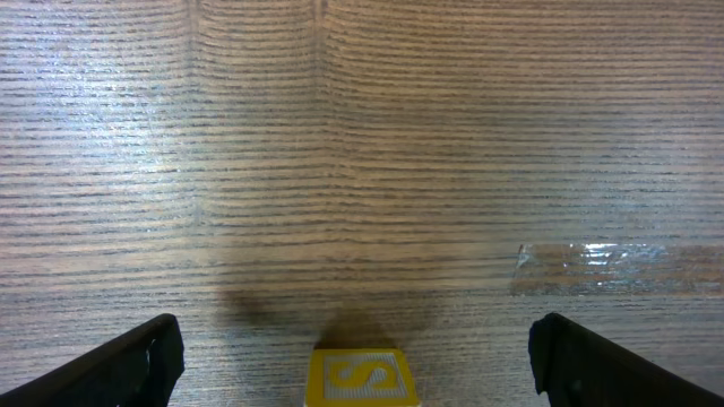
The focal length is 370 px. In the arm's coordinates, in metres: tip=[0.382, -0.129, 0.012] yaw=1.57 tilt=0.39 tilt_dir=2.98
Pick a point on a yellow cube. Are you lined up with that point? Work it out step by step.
Yellow cube: pixel (361, 379)
Where the gripper would land: (354, 304)
Offset right in the picture ≈ 0.001 m
Offset up in the picture ≈ -0.015 m
Picture right, in the arm's axes = (cos(yaw), sin(yaw)) = (cos(1.57), sin(1.57)) = (0.001, 1.000)
Picture up, in the arm's axes = (-sin(yaw), cos(yaw)) = (-1.000, 0.001)
Move = offset right × picture right + offset up × picture up = 0.001 × (0.001, 1.000) + (-0.015) × (-1.000, 0.001) = (0.015, 0.001) m
New position = tip + move = (0.382, -0.129) + (0.015, 0.001) = (0.397, -0.128) m
Length of the move = √(0.015² + 0.001²) = 0.015 m
Lined up (within 0.02 m)? 0.015 < 0.02, so yes
